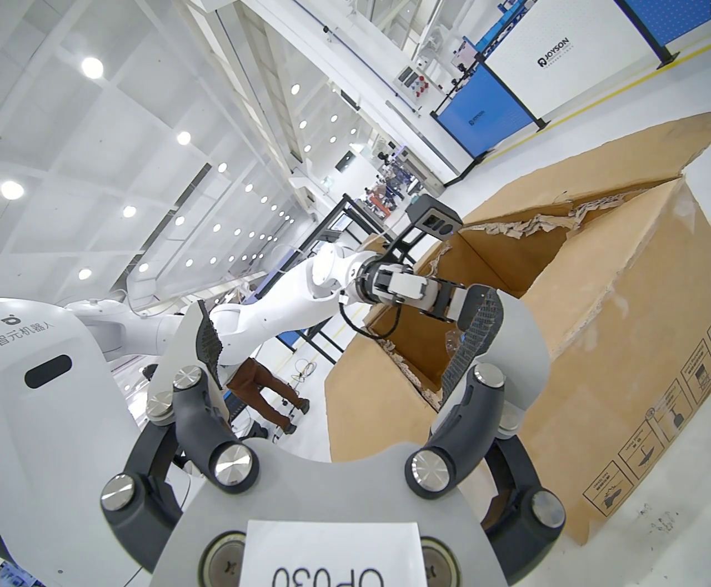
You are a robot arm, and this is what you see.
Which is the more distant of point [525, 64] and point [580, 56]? point [525, 64]
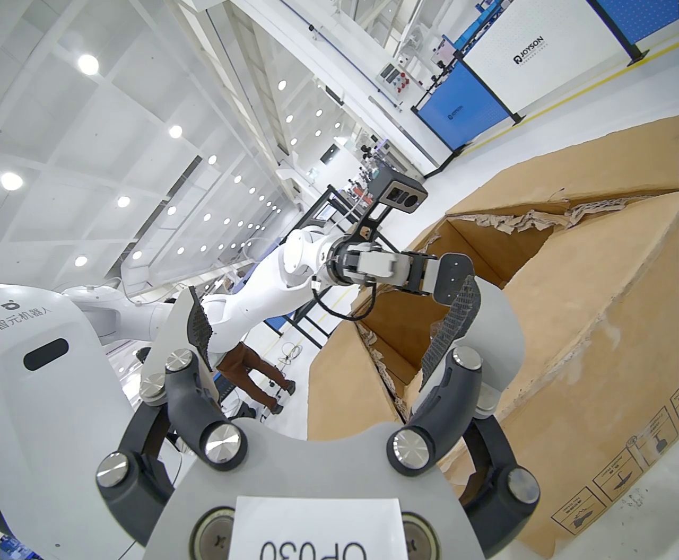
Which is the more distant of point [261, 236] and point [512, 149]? point [261, 236]
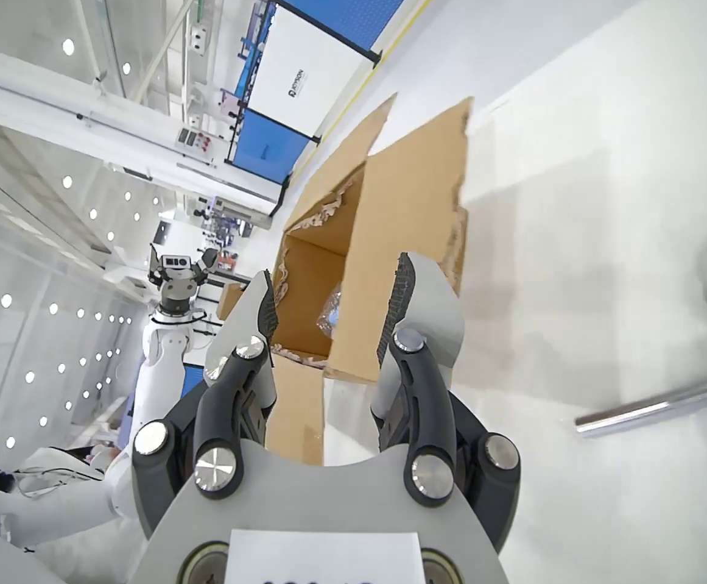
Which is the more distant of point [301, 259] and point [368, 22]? point [368, 22]
